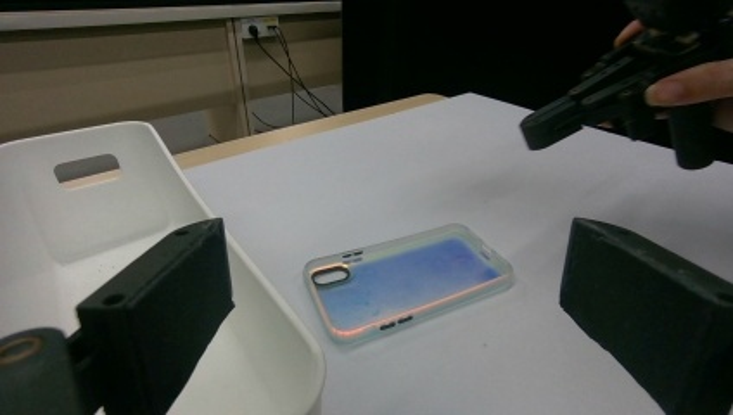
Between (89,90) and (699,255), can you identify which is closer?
(699,255)

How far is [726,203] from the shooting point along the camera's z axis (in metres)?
0.380

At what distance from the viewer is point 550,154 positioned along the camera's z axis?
47.2 centimetres

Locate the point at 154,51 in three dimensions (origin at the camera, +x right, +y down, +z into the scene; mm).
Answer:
(-778, -575, 1367)

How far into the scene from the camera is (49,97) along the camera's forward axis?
124.2 centimetres

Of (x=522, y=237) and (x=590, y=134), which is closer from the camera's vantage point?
(x=522, y=237)

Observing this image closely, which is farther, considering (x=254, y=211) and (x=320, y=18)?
(x=320, y=18)

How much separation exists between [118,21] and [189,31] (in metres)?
0.235

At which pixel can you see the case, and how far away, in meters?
(412, 280), 0.284 meters

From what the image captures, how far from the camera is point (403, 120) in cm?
56.7

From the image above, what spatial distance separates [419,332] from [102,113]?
1554mm

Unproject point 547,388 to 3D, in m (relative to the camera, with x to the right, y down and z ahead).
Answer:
(0.104, 0.104, 0.214)

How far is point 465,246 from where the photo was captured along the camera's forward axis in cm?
32.0

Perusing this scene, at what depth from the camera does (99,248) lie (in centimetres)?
29.9

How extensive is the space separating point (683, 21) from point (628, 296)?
256 millimetres

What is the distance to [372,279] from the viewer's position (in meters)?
0.284

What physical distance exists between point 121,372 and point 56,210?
0.946 ft

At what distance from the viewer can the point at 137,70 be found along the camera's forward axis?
1362mm
